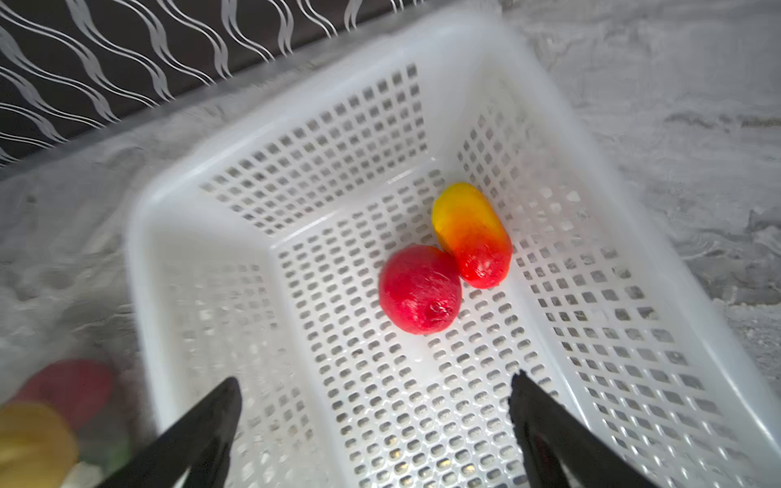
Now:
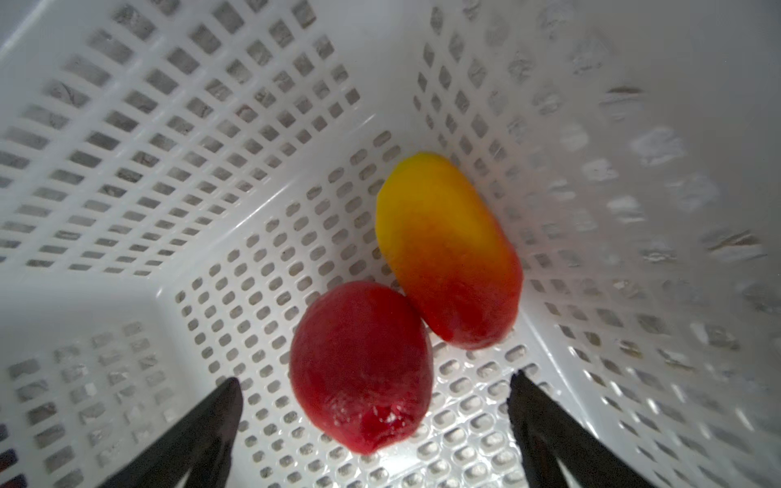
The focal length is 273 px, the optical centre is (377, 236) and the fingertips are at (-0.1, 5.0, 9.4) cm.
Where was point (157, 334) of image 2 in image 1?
[266, 274]
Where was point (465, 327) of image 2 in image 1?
[482, 271]
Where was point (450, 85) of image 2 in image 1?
[483, 149]
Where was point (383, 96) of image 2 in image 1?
[440, 150]
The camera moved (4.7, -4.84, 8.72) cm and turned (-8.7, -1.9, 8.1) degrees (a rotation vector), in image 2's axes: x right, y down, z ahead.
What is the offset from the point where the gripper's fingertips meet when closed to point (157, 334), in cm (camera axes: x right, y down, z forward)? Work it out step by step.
Match in image 1: (266, 274)
Lens distortion: small
With the camera's turn undone = (266, 274) rotated by (8.7, 1.9, -8.1) degrees = (281, 246)
Disparity in x = 281 - 157 = 124 px
Pixels from centre = 281 - 377 = -96 px
Depth = (focal length * move right - pixels from centre * move ahead) / disparity = (273 * 4.7 - (-96) * 8.72) / 124 = (1283.1 - (-837.12)) / 124 = 2120.22 / 124 = 17.1 cm
Right of the camera ~ -13.8 cm
Down from the camera ~ 5.8 cm
From the fingertips = (right, down, depth) - fingertips = (-13.8, 5.8, 17.1) - (-0.1, 5.0, 9.4) = (-13.7, 0.8, 7.7) cm
Between the fingers? no
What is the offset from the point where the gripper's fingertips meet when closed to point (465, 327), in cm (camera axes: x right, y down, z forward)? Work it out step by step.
Match in image 1: (482, 271)
Lens distortion: small
With the camera's turn undone = (482, 271) rotated by (8.7, 1.9, -8.1) degrees = (493, 214)
Disparity in y = 214 - 327 = -113 px
Pixels from centre = 214 - 236 = -22 px
Depth = (focal length * move down - pixels from centre * move ahead) / disparity = (273 * (-4.84) - (-22) * 8.72) / (-113) = (-1321.32 - (-191.84)) / (-113) = -1129.48 / (-113) = 10.0 cm
Right of the camera ~ 3.3 cm
Down from the camera ~ 3.1 cm
From the fingertips = (right, down, depth) - fingertips = (3.3, 3.1, 10.0) - (-0.1, 5.0, 9.4) = (3.4, -1.9, 0.6) cm
Between the fingers? maybe
